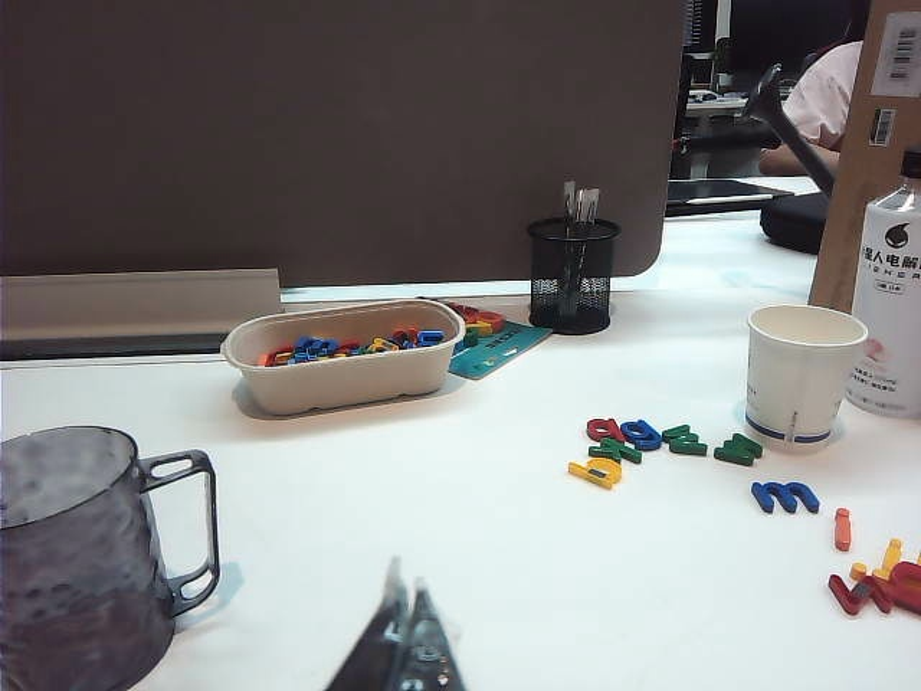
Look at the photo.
1. how long is the thing, the white paper cup @ (x=803, y=349)
No need to be exact. Don't use digits.
ten centimetres
2. how long is the thing, the pen holder @ (x=570, y=258)
No need to be exact. Don't use digits.
eleven centimetres
3. How far from the camera would you say the pen holder @ (x=570, y=258) is? No need to be exact. Don't use digits.
sixty-two centimetres
